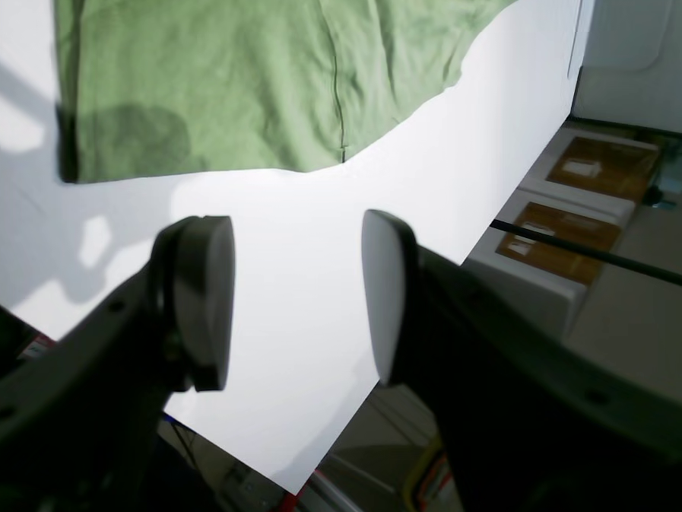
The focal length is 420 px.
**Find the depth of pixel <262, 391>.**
~39.2 centimetres.

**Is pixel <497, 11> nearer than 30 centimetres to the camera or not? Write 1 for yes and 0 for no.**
0

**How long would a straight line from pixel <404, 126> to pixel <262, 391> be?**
~27.8 centimetres.

